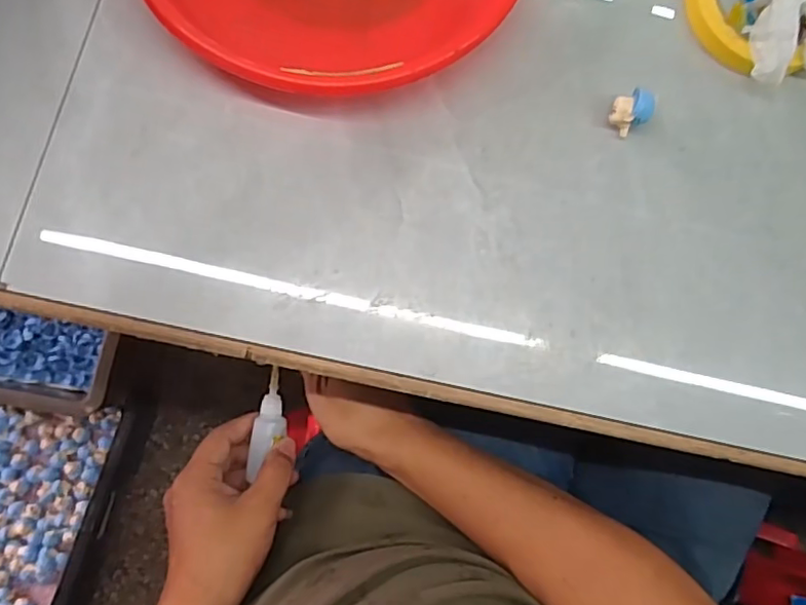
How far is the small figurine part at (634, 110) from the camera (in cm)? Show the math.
Edges: (610, 125), (652, 94)
Real size: about 3.4 cm
Size in the image = sqrt((652 - 610)^2 + (125 - 94)^2) = 52 px
Focal length: about 600 px
Distance from the camera = focal length * real size / size in the image = 600 * 3.4 / 52 = 39.2 cm
